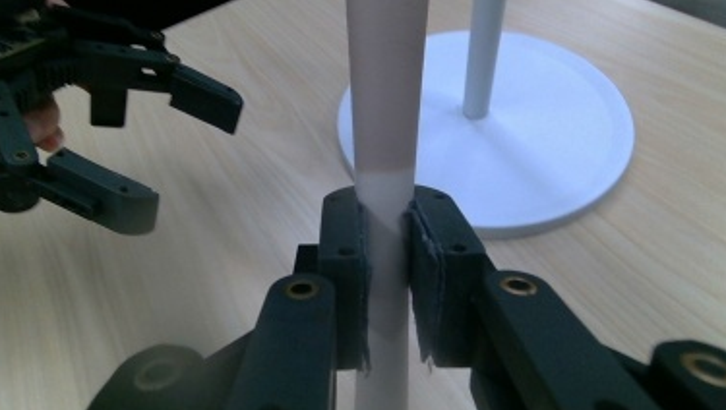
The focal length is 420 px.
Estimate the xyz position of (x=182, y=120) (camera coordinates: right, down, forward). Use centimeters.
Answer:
(-15.8, -7.4, 36.1)

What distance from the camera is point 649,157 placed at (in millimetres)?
287

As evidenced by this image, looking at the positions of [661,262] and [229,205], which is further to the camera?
[229,205]

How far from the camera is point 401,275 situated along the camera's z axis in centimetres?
9.3

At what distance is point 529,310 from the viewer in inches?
2.50

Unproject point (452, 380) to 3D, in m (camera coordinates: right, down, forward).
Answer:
(0.045, 0.089, 0.216)

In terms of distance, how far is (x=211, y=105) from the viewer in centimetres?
22.1

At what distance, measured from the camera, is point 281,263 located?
0.27 m

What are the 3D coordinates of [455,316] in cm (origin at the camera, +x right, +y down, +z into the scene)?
(1.7, 2.0, 7.8)

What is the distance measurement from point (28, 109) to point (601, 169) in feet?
1.03

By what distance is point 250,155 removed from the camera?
32.6 centimetres

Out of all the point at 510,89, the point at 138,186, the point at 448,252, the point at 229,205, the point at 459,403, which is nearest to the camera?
the point at 448,252

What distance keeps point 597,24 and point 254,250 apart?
0.36 meters

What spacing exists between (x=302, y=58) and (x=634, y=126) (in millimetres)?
279

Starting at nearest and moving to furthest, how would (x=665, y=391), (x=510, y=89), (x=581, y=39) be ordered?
(x=665, y=391) → (x=510, y=89) → (x=581, y=39)

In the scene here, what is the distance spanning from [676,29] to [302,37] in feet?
1.09

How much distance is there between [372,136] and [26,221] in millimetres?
347

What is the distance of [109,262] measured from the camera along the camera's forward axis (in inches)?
11.01

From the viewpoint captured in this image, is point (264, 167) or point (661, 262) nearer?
point (661, 262)

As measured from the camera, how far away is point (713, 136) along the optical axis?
29.3 cm

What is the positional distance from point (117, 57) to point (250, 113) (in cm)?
16.1

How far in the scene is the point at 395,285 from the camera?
0.301 feet

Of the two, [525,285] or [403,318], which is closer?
[525,285]
